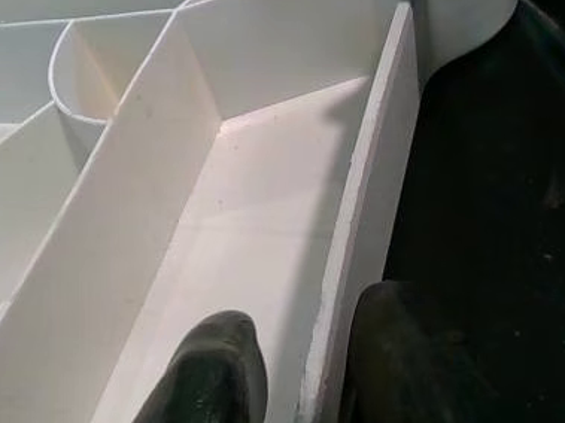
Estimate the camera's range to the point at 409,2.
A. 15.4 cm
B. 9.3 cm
A
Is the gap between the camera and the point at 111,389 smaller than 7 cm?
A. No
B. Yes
A
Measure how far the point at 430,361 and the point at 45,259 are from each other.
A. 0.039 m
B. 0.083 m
B
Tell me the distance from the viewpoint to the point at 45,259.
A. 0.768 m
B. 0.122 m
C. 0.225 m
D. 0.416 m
B
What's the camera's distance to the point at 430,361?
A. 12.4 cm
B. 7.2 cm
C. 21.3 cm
B
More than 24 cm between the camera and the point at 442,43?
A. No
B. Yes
A
